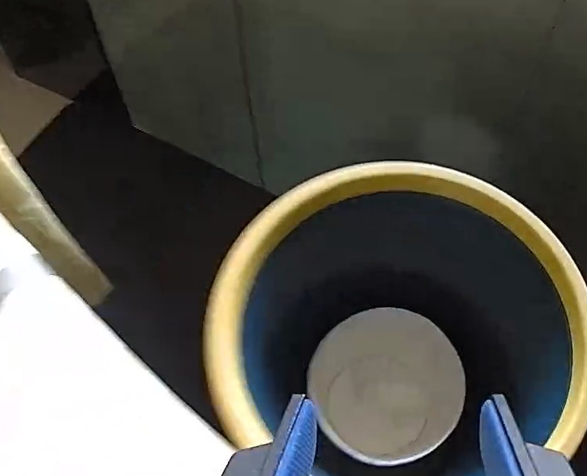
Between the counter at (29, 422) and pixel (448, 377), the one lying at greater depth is pixel (448, 377).
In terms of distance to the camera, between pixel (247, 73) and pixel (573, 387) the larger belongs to pixel (247, 73).
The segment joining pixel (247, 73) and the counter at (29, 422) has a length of 64 cm.
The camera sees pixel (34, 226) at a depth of 42 cm.
